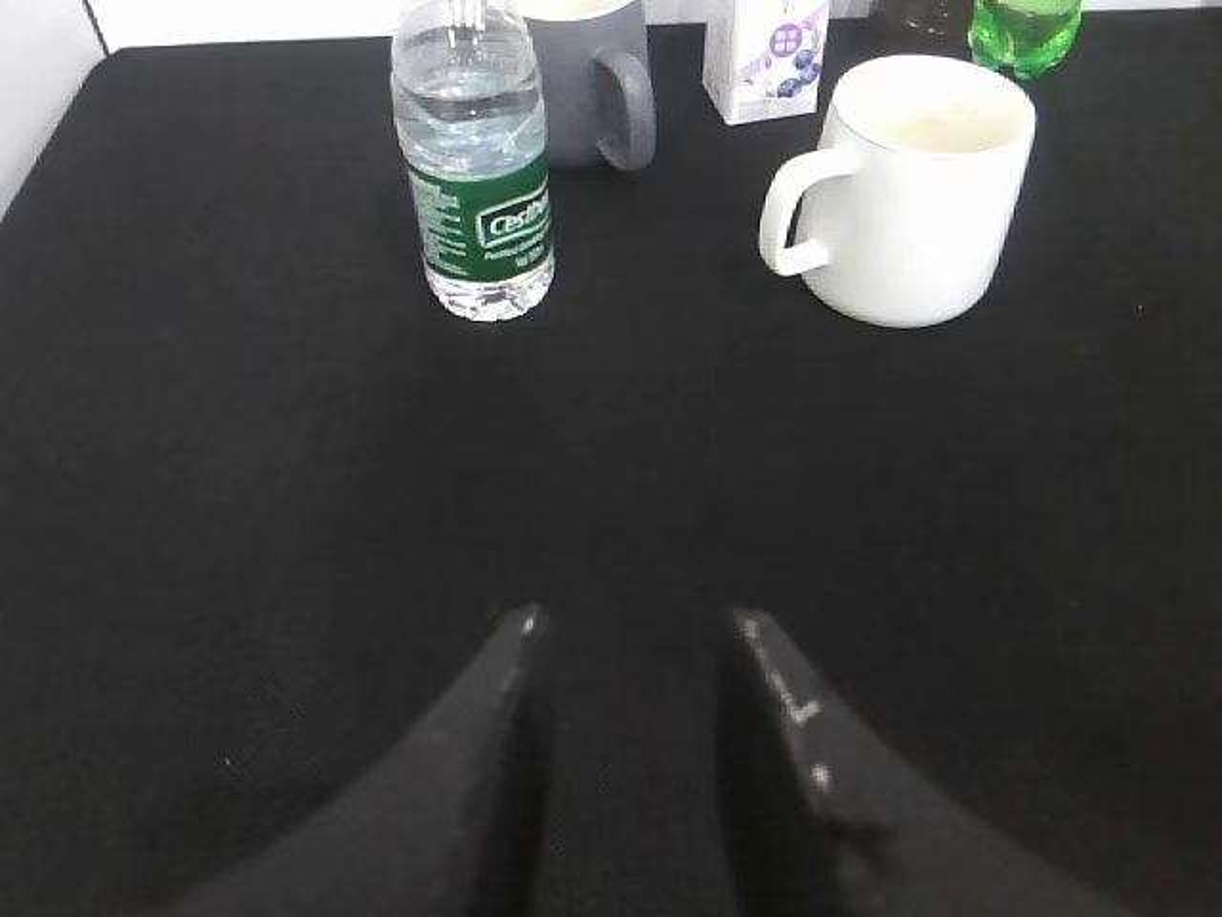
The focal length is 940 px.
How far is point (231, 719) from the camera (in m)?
0.292
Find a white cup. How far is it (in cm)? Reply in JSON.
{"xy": [917, 182], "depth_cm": 36.9}
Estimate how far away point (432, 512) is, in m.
0.345
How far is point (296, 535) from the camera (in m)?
0.338
